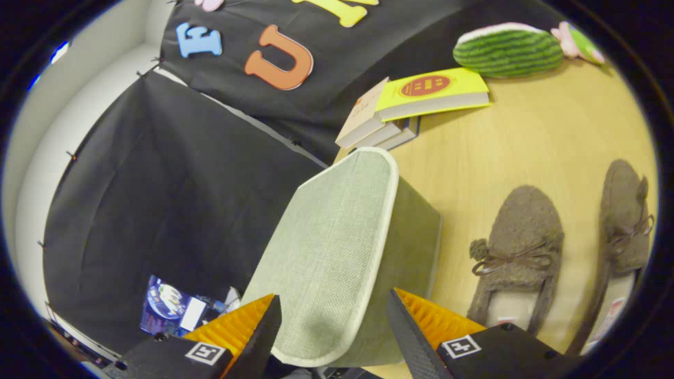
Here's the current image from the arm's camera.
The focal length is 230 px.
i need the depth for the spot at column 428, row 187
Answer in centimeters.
40.8 centimeters.
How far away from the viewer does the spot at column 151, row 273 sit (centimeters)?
89.9 centimeters.
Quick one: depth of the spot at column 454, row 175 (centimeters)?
36.9 centimeters.
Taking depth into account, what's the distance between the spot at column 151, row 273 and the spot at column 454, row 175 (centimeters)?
152.0 centimeters.
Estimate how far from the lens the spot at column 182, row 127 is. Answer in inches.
40.7 inches.
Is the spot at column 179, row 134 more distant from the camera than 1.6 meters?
No.
